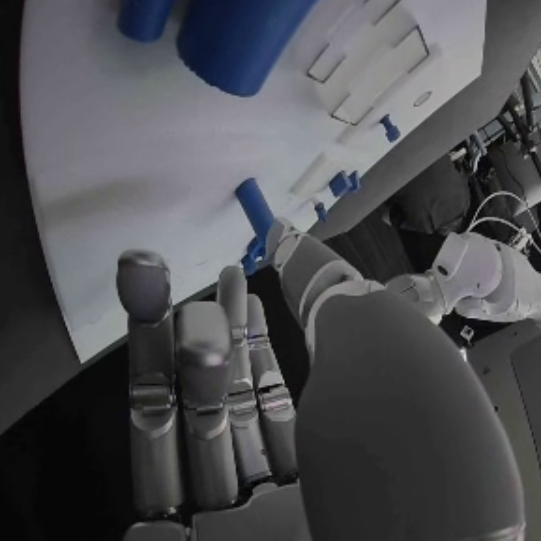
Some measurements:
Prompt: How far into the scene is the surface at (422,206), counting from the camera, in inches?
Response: 51.8 in

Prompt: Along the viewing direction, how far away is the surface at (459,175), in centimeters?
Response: 119.8 cm

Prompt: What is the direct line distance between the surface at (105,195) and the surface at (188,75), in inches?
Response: 2.2 in

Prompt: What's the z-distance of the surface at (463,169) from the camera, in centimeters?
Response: 126.0 cm

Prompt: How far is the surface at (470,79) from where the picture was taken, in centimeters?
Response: 22.7 cm

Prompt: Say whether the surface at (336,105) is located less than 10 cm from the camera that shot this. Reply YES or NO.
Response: NO

